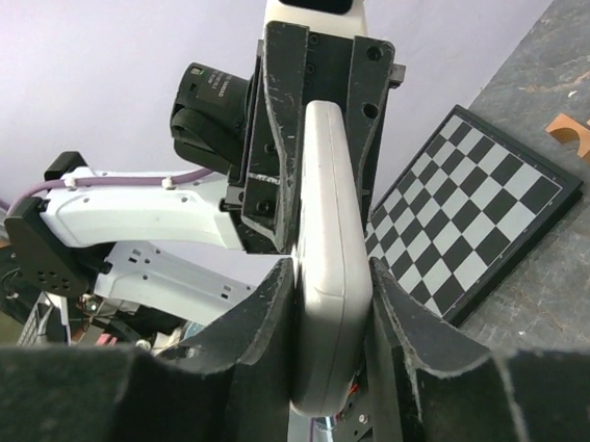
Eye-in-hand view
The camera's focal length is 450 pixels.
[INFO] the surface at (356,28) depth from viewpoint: 0.24m
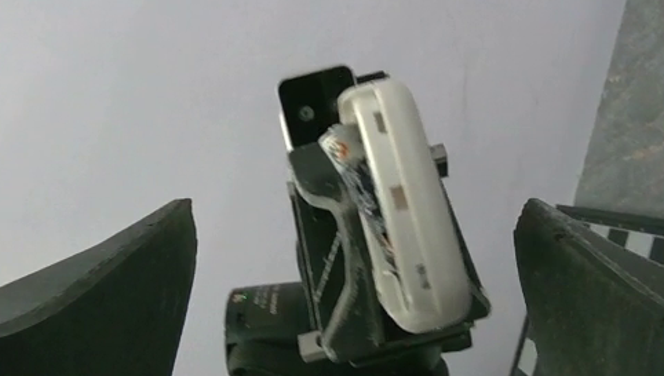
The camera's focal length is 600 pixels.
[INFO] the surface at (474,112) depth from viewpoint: 0.77m
